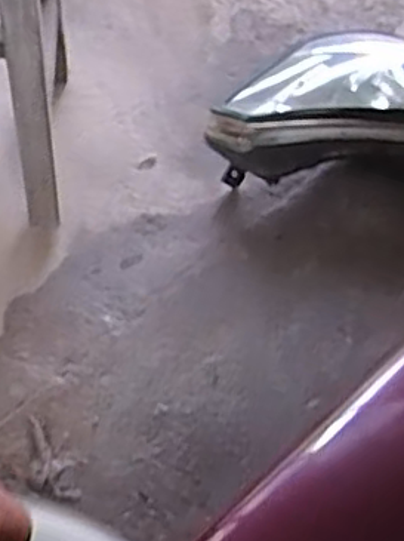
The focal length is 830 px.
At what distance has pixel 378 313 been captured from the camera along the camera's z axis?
1.305m

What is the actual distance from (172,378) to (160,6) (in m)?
0.778

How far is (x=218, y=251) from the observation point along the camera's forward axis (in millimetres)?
1356

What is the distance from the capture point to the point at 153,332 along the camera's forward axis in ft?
4.173

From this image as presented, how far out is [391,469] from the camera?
0.546 meters

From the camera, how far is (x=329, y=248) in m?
1.369

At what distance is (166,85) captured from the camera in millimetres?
1519

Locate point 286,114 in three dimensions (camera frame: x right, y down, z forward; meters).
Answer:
(0.130, -0.239, 1.264)

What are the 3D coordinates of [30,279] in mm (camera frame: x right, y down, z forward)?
(-273, 13, 1317)

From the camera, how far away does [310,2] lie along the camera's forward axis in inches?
64.61

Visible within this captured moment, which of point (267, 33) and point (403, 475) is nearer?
point (403, 475)

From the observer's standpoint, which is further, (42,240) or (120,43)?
(120,43)

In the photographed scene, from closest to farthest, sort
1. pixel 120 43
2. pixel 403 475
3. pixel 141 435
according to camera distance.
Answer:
pixel 403 475 < pixel 141 435 < pixel 120 43

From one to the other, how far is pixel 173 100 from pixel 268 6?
1.014 feet

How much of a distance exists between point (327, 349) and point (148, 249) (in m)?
0.325

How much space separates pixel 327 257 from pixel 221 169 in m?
0.234

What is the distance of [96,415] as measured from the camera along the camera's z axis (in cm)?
120.3

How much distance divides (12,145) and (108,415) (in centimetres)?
54.5

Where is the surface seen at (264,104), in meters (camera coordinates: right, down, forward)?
(0.098, -0.262, 1.298)

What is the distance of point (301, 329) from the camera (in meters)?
1.279

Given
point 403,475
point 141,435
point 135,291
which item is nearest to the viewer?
point 403,475

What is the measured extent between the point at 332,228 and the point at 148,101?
41.0 cm

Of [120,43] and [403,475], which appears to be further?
[120,43]
